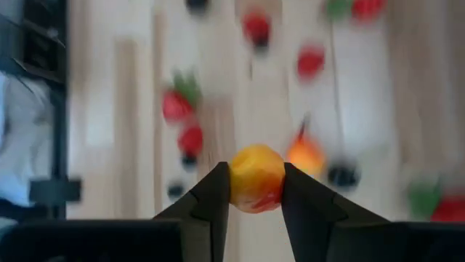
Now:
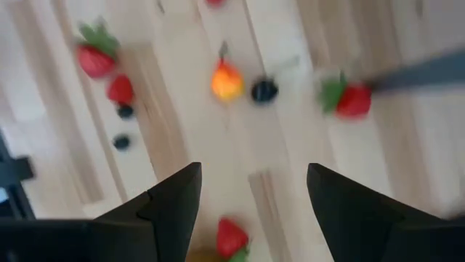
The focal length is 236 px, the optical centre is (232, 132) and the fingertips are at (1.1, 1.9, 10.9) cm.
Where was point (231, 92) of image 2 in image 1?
[308, 168]
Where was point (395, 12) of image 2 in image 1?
out of view
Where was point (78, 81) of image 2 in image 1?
[152, 119]
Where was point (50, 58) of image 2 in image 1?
[135, 93]
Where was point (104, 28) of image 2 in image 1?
[194, 80]
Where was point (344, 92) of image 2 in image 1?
[438, 203]
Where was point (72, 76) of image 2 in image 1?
[148, 113]
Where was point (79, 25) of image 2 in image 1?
[172, 73]
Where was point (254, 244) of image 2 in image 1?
out of view
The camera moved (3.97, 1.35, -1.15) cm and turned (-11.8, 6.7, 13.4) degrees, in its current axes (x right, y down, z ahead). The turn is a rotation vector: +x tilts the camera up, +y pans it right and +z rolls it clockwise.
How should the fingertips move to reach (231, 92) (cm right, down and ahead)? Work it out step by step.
Same point in image 1: (308, 168)
Lens distortion: small
Corrected for the turn = (308, 168) rotated by (11.8, -6.7, -13.4) degrees = (279, 104)
Shift in x = 279 − 231 = 48 px
Pixels from centre = 279 − 232 = 47 px
Depth = (focal length × move right − pixels from centre × move ahead) ÷ shift = (236 × 3.97 − 47 × (-1.15)) ÷ 48 = (936.92 − (-54.05)) ÷ 48 = 990.97 ÷ 48 = 20.6 cm
Right of the camera = (x − centre x) × depth ÷ focal length = (231 − 232) × 20.6 ÷ 236 = -0.1 cm
Down from the camera = (y − centre y) × depth ÷ focal length = (92 − 132) × 20.6 ÷ 236 = -3.5 cm
From the fingertips = (right, down, depth) − fingertips = (-0.1, -3.5, 20.6) − (1.1, 1.9, 10.9) = (-1.2, -5.4, 9.7) cm
Between the fingers? no
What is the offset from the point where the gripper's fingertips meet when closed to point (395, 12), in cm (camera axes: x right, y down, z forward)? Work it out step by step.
Same point in image 1: out of view, so can't triangulate
Depth by eye ≈ 21.0 cm
Right of the camera ≈ 14.7 cm
Down from the camera ≈ -10.8 cm
From the fingertips = (right, down, depth) − fingertips = (14.7, -10.8, 21.0) − (1.1, 1.9, 10.9) = (13.6, -12.7, 10.1) cm
Between the fingers? no
